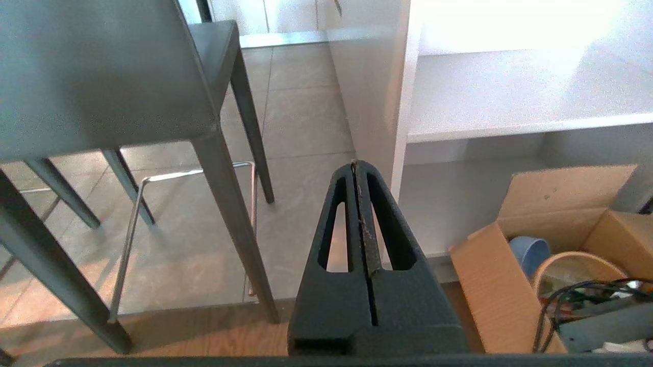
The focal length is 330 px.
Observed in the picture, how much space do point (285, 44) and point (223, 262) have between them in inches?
60.82

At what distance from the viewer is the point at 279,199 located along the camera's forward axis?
104.6cm

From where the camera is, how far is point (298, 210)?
1.003 metres

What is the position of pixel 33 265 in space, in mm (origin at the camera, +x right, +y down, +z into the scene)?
(-467, 125, 508)

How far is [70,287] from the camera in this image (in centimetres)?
56.6

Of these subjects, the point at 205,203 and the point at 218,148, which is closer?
the point at 218,148

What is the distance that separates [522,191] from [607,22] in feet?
1.440

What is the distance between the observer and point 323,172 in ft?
3.697

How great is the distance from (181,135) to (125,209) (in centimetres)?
79.4

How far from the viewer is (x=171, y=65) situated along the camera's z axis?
366mm

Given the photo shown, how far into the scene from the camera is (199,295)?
81.1 cm

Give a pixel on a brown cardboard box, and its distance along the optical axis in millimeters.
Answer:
[561, 214], 651 millimeters

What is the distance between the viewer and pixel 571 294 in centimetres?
58.4

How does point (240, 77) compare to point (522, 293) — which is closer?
point (522, 293)

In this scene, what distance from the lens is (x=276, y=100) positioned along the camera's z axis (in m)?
1.503

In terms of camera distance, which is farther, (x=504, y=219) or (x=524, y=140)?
(x=524, y=140)

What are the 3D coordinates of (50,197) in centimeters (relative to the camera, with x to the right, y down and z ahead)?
(-96.1, 4.0, 110.9)

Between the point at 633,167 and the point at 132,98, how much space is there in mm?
802
